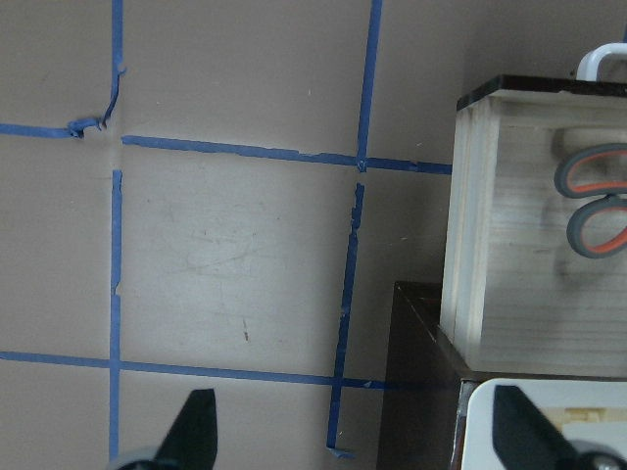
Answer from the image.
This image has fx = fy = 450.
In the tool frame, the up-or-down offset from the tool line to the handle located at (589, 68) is 170mm up.
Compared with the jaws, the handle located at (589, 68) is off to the right.
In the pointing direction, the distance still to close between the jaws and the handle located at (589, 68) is 216mm.
